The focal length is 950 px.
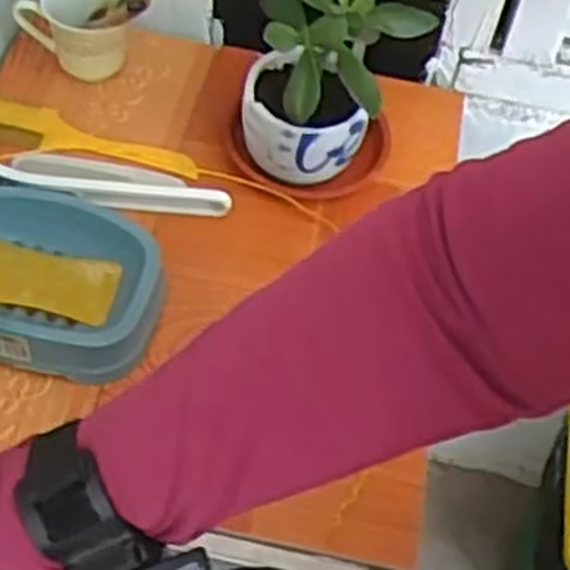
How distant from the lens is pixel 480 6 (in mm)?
780

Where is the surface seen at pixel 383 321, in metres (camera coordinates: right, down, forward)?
(0.036, 0.013, 0.354)

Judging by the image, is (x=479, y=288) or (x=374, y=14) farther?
(x=374, y=14)

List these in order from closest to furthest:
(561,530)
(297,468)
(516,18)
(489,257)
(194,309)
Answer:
1. (489,257)
2. (297,468)
3. (194,309)
4. (516,18)
5. (561,530)

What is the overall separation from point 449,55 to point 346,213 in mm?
197

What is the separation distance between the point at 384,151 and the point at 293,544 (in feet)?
1.031

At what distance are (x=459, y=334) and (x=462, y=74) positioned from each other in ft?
1.767

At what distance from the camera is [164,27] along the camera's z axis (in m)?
0.874

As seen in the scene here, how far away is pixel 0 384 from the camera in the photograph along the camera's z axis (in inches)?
24.77

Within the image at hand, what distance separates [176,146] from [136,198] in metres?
0.069

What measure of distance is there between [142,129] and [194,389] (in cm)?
43.3

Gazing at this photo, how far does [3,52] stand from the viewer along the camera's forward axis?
2.624 ft

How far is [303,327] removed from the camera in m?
0.363

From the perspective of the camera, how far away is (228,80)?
811 mm

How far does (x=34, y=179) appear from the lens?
0.708 metres

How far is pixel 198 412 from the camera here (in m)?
0.374

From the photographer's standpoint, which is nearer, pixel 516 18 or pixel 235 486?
pixel 235 486

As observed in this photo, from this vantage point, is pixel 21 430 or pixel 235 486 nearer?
pixel 235 486

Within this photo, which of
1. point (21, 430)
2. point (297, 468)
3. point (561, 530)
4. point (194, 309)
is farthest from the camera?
point (561, 530)

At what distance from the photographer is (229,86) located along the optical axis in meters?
0.802

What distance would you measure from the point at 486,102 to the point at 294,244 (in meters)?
0.265

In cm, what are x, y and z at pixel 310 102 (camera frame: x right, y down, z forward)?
(1.8, -12.8, 66.8)

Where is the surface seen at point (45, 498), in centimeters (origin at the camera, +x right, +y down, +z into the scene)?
(-9.7, 8.6, 38.5)
